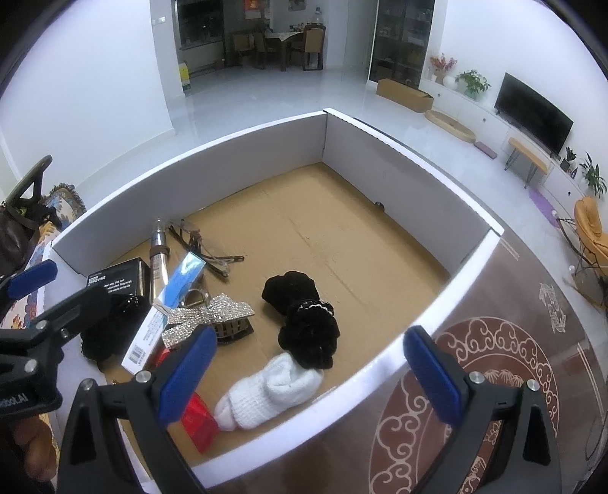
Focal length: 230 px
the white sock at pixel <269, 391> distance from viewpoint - 14.6 cm
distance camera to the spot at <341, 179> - 35.5 cm
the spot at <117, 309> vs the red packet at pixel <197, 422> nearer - The red packet at pixel <197, 422>
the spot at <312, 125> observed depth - 31.3 cm
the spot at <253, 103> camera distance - 202.6 cm
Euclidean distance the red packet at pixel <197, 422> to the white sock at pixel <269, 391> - 6.7 cm
